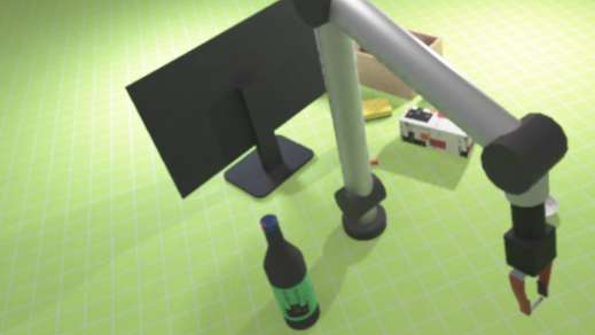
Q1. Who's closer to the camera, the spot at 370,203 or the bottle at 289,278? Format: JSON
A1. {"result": "bottle at 289,278"}

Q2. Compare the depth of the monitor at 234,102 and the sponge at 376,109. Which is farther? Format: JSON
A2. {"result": "sponge"}

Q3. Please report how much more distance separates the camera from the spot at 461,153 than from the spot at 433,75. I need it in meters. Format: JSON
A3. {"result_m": 0.6}

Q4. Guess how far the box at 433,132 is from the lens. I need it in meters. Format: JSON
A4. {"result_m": 1.3}

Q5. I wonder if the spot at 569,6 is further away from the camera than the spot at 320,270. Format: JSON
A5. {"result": true}

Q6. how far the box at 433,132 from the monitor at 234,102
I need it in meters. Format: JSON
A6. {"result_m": 0.5}

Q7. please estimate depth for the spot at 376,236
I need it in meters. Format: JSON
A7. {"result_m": 1.2}

